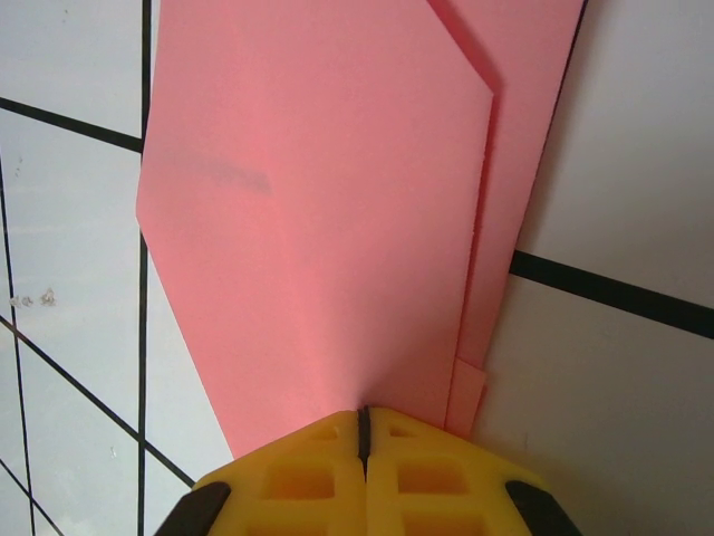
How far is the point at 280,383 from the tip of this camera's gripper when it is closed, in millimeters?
25

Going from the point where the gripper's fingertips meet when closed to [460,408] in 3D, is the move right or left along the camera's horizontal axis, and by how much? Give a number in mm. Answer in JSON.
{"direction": "right", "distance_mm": 17}

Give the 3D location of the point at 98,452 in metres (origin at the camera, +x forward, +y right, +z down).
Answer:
(0.175, -0.104, 0.072)

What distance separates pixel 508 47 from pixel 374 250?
0.126ft

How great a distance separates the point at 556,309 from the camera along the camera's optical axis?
0.07m

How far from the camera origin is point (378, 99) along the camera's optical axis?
0.07 meters

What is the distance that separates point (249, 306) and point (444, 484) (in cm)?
6.0

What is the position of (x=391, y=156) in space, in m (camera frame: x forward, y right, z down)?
(0.075, 0.006, -0.020)

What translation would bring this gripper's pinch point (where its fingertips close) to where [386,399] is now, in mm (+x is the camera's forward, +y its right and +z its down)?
(-5, 4, -9)

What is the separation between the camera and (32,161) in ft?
0.52

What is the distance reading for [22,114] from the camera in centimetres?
15.6

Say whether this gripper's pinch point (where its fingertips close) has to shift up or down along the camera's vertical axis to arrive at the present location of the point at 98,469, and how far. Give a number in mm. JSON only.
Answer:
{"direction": "down", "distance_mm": 46}

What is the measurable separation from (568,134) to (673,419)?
4.4 centimetres

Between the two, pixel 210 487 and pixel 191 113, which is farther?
pixel 191 113

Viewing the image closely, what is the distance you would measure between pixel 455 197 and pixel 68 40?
0.433 ft

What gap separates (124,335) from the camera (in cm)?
14.6

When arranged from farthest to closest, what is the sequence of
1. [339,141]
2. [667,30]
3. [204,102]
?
[204,102] > [339,141] > [667,30]

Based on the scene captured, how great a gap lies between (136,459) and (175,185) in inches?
4.15

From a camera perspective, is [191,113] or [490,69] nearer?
[490,69]

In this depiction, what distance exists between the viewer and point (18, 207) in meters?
0.17

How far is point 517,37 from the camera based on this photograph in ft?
0.20

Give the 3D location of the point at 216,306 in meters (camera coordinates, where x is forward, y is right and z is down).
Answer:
(0.114, -0.036, 0.009)

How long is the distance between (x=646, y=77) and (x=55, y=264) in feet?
0.61

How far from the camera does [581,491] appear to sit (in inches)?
2.87

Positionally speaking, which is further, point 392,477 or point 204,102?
point 204,102

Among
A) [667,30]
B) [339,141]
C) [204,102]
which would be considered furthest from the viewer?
[204,102]

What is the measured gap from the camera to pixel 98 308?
0.15 m
